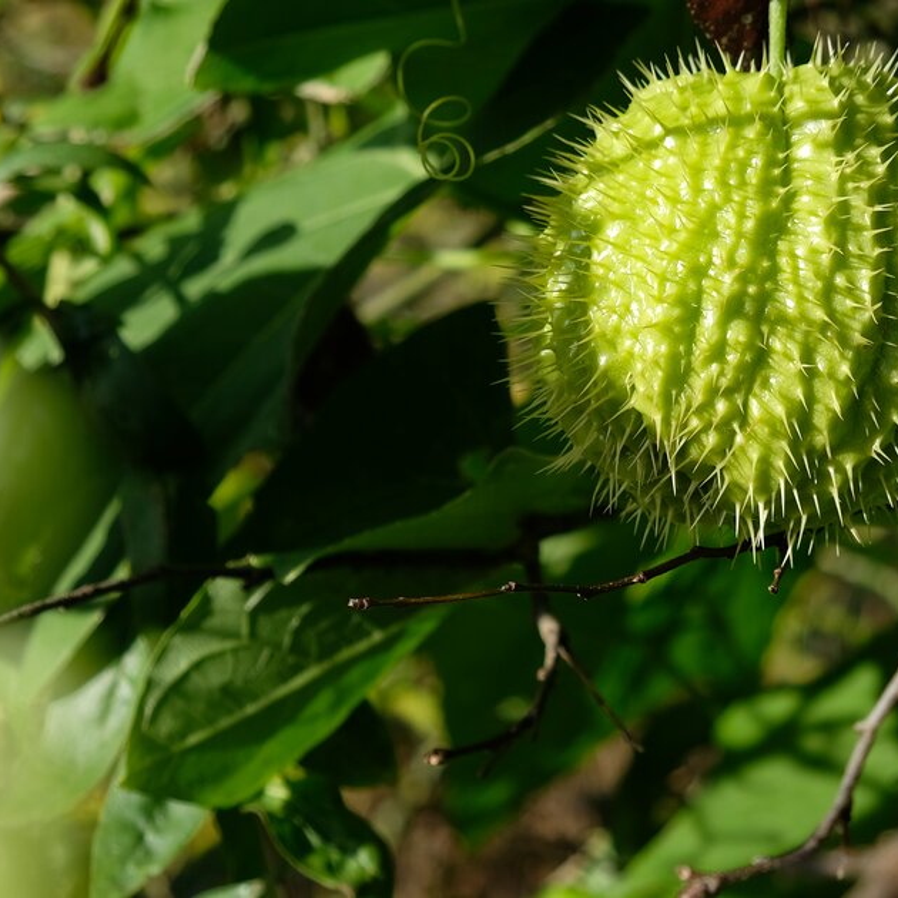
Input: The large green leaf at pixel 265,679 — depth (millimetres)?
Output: I'd estimate 349 millimetres.
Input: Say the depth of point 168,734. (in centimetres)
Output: I'd say 34.4 centimetres.
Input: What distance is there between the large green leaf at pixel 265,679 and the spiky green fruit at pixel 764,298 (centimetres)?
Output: Looks like 10.8 centimetres.
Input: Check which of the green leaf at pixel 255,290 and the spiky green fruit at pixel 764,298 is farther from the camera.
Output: I'd go with the green leaf.
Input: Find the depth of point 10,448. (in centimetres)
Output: Maybe 37.3 centimetres.
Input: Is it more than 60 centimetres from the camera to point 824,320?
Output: no
